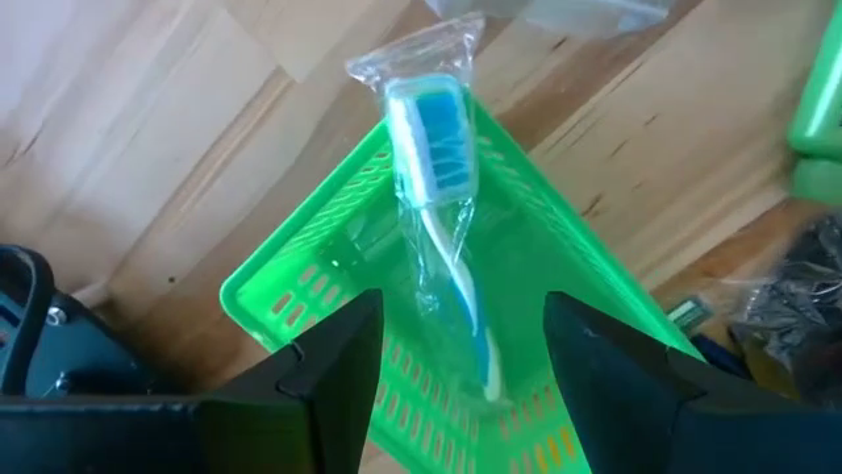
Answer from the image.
What 3D move, in the hand's own frame, puts the fingertips on the green bottle, in inches? A rough figure will do. Answer: right: 5 / up: 2 / forward: 3
aim check on the toothbrush, tolerance 0.7 inches Answer: nope
How far ahead, along the approach direction, is the toothbrush from the gripper fingers, in inches? A rough figure will do. Leave out the unit. Answer: 1
